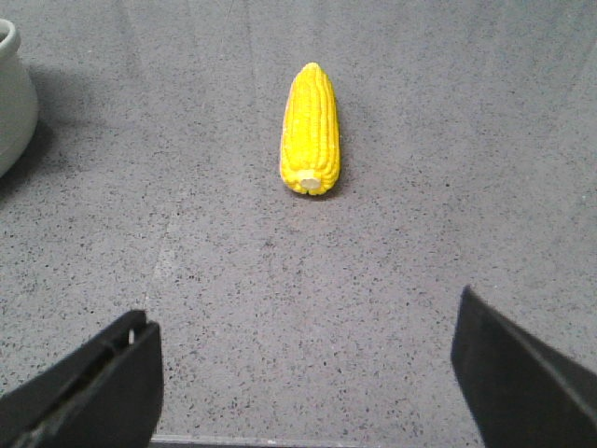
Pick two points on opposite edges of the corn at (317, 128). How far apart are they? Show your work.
Real span ≈ 4.8 cm
Edge pixels: (283, 128), (338, 128)
Apparent span = 338 - 283 = 55 px
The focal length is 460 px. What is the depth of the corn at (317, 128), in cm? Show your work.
Depth = focal length × real span / apparent span = 460 × 4.8 / 55 = 40.1 cm
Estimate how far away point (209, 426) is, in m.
0.27
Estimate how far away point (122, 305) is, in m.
0.33
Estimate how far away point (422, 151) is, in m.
0.44
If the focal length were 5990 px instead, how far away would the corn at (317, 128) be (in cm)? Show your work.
Depth = focal length × real span / apparent span = 5990 × 4.8 / 55 = 522.8 cm
